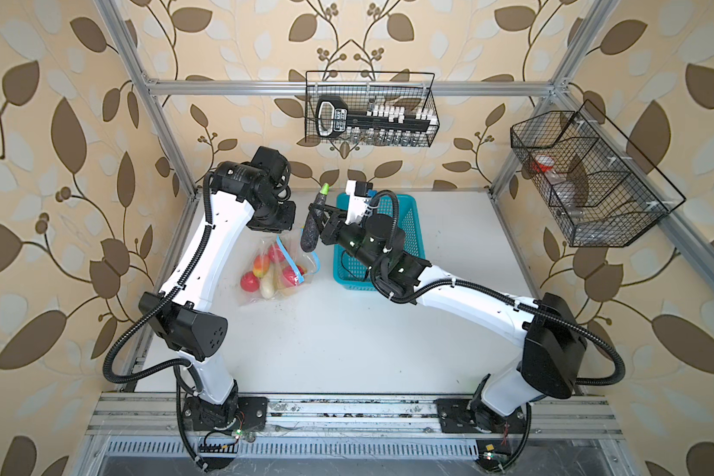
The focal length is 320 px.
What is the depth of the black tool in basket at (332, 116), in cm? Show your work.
Edge pixels: (332, 95), (332, 138)
Real span ~ 11.6 cm
Apparent span = 138 - 95 = 43 px
Depth = focal length * real span / apparent span = 320 * 11.6 / 43 = 86.3 cm
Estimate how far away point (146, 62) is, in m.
0.900
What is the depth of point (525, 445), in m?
0.701
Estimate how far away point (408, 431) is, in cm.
73.7
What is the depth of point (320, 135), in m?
0.892
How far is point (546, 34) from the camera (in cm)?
83.3
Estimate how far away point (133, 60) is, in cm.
86.8
